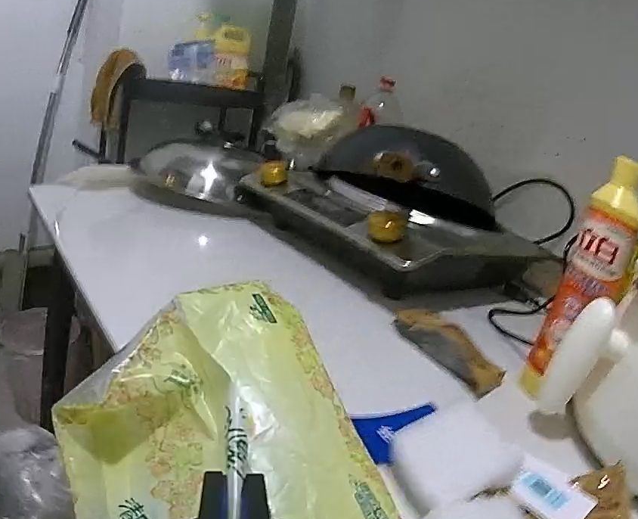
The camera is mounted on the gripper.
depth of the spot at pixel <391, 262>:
462 mm
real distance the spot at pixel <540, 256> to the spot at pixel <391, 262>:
343 mm
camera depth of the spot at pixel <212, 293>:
163 mm
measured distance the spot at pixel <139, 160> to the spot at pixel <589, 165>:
768 mm
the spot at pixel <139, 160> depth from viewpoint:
765 mm
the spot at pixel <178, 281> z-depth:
441 mm
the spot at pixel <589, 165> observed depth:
678 mm
